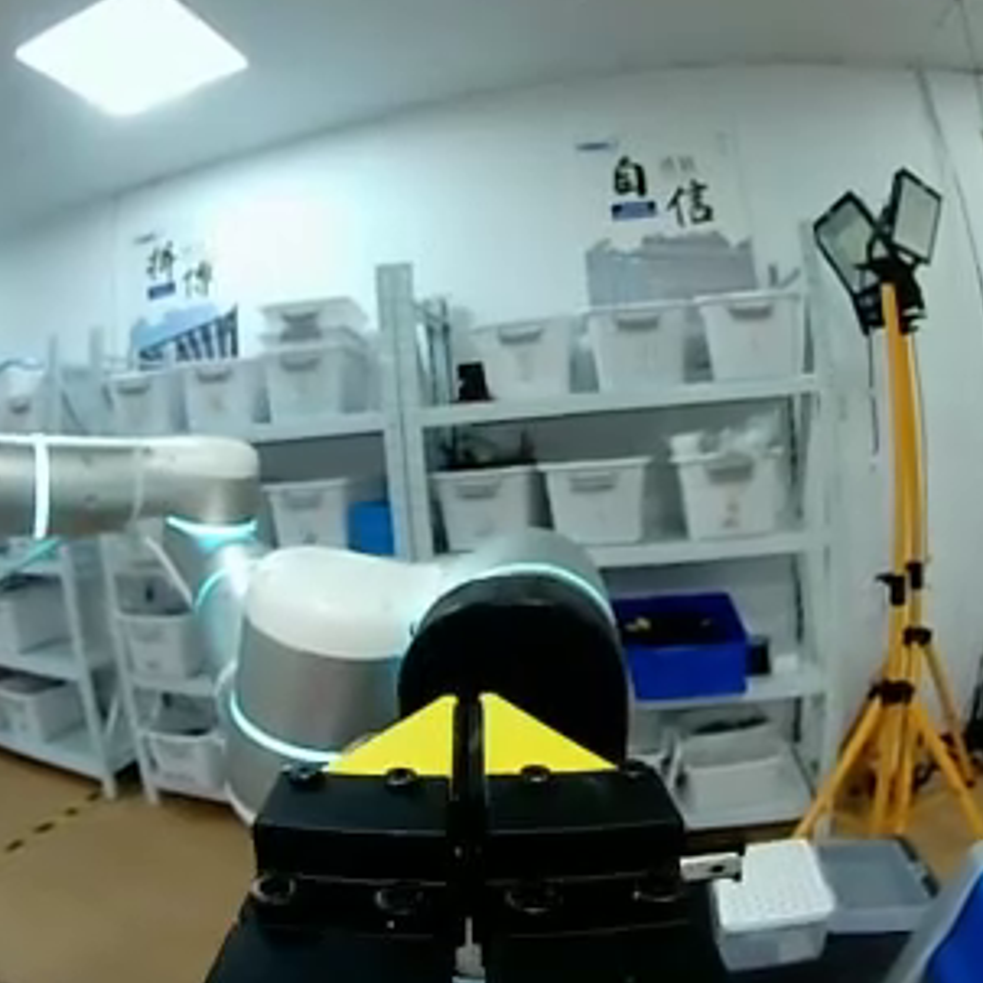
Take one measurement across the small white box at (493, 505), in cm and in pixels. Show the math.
Real span ≈ 26.5 cm
Endpoints: (445, 512), (539, 500)
Span in the image = √((539 − 445)² + (512 − 500)²) = 95 px
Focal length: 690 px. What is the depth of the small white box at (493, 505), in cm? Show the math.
Depth = focal length × real span / span in the image = 690 × 26.5 / 95 = 192.5 cm
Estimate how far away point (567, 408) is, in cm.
180.9
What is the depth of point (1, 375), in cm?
241.0
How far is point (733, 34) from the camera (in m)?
1.97
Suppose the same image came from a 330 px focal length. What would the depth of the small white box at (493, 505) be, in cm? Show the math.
Depth = focal length × real span / span in the image = 330 × 26.5 / 95 = 92.1 cm
